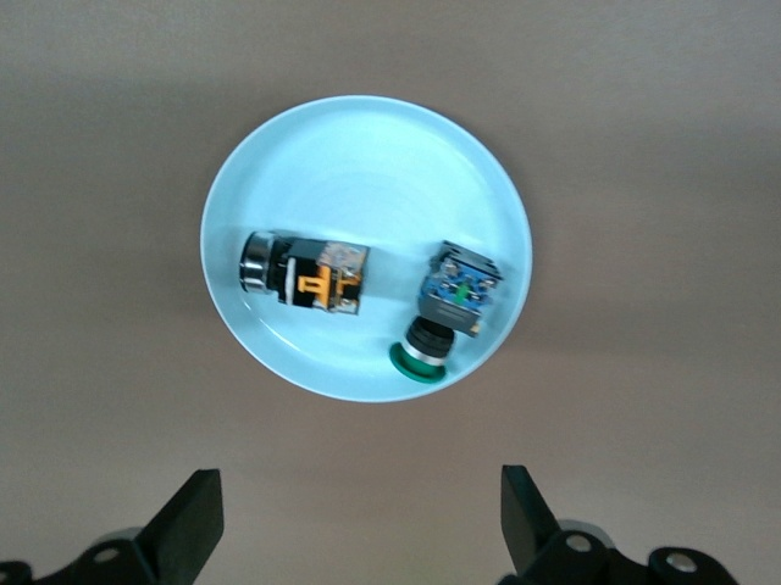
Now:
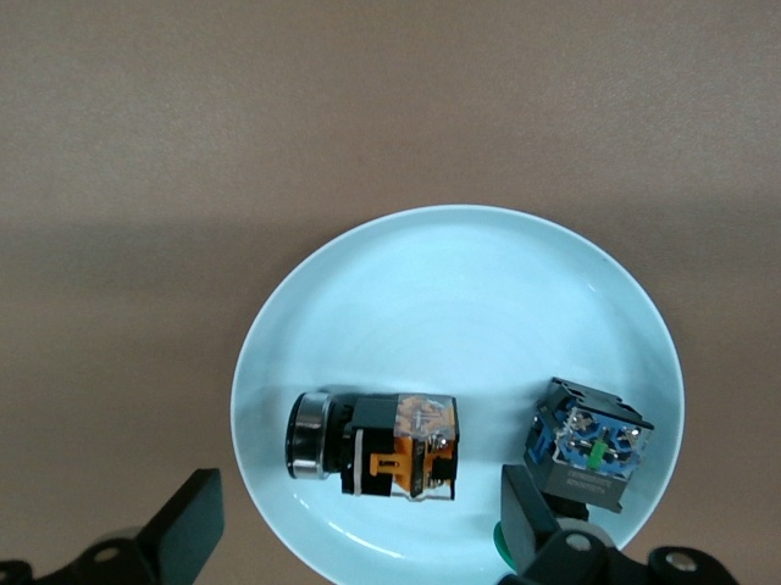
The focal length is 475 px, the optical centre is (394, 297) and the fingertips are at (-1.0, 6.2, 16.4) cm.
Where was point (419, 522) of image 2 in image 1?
[337, 338]
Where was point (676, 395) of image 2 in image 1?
[526, 260]
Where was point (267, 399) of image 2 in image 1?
[229, 235]
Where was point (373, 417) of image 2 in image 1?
[304, 252]
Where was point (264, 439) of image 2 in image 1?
[225, 264]
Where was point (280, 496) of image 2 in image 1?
[234, 304]
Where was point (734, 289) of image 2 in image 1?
[585, 188]
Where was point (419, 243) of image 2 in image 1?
[350, 123]
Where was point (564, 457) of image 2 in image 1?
[438, 293]
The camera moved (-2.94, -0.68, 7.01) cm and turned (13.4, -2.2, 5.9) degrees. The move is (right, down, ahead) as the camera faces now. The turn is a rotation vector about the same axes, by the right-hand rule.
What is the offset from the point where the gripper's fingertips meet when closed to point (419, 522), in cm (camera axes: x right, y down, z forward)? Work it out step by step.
Same point in image 1: (337, 338)
Lens distortion: small
With the camera's turn undone = (337, 338) rotated by (-13.4, 2.2, -5.9) degrees = (364, 459)
Parallax in y = 459 - 522 = -63 px
Pixels from centre = 459 - 297 = 162 px
Depth = (focal length × move down - pixels from centre × move ahead) / parallax = (475 × (-0.68) - 162 × 7.01) / (-63) = (-323 - 1135.62) / (-63) = -1458.62 / (-63) = 23.2 cm
Right of the camera = (x - centre x) × depth / focal length = (419 - 394) × 23.2 / 475 = 1.2 cm
Down from the camera = (y - centre y) × depth / focal length = (522 - 297) × 23.2 / 475 = 11.0 cm
Offset = (right, down, depth) - fingertips = (1.2, 11.0, 23.2) - (-1.0, 6.2, 16.4) = (2.2, 4.8, 6.8) cm
Between the fingers? no
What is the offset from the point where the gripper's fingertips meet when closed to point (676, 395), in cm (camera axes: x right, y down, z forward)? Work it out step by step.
Same point in image 1: (526, 260)
Lens distortion: small
With the camera's turn undone = (526, 260) rotated by (-13.4, 2.2, -5.9) degrees = (548, 357)
Parallax in x = 548 - 676 = -128 px
Pixels from centre = 548 - 394 = 154 px
Depth = (focal length × move right - pixels from centre × move ahead) / parallax = (475 × (-2.94) - 154 × 7.01) / (-128) = (-1396.5 - 1079.54) / (-128) = -2476.04 / (-128) = 19.3 cm
Right of the camera ≈ 11.6 cm
Down from the camera ≈ 4.0 cm
Offset = (right, down, depth) - fingertips = (11.6, 4.0, 19.3) - (-1.0, 6.2, 16.4) = (12.6, -2.2, 2.9) cm
Between the fingers? no
